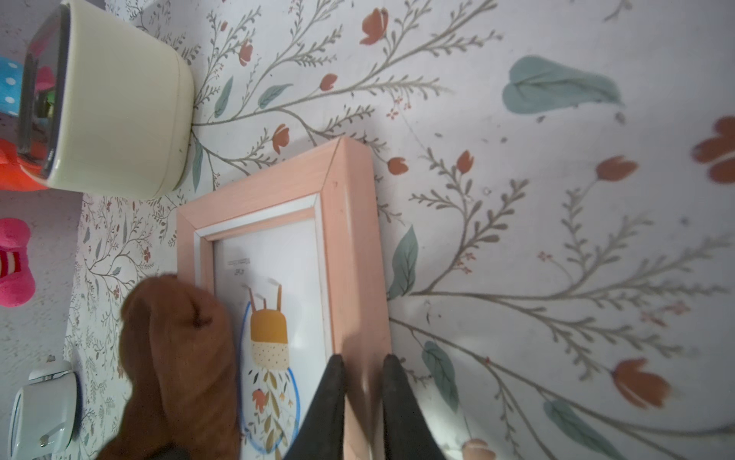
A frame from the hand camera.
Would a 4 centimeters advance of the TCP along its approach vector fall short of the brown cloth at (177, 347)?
no
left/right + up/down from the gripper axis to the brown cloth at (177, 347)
left 9.6 centimeters, down 2.2 centimeters
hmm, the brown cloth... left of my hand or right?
left
